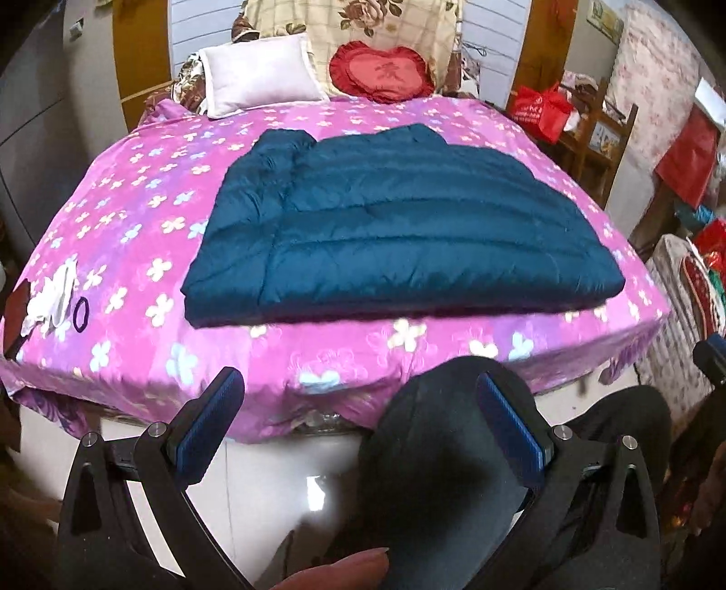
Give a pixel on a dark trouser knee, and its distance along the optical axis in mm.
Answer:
[448, 458], 149 mm

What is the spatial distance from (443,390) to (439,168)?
0.829 feet

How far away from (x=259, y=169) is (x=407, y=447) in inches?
13.16

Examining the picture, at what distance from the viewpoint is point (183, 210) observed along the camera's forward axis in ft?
1.19

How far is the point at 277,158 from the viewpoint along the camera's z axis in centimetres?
33.6

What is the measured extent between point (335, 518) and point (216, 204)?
0.63 metres

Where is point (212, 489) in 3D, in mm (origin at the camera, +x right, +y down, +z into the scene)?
(-339, 445, 465)

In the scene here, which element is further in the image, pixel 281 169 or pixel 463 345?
pixel 281 169

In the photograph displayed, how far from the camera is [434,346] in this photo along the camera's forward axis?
0.842ft

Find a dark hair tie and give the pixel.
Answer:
(82,316)

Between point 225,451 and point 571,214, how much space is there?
0.84m

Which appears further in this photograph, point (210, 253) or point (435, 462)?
point (210, 253)

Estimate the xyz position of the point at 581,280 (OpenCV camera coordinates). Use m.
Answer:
(0.270, -0.020, 0.260)

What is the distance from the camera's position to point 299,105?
740 millimetres

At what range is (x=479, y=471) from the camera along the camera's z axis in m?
0.13

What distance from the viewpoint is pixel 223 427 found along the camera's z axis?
0.09m

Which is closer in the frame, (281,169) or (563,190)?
(281,169)

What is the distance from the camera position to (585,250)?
289 mm

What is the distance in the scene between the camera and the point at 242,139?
543 millimetres
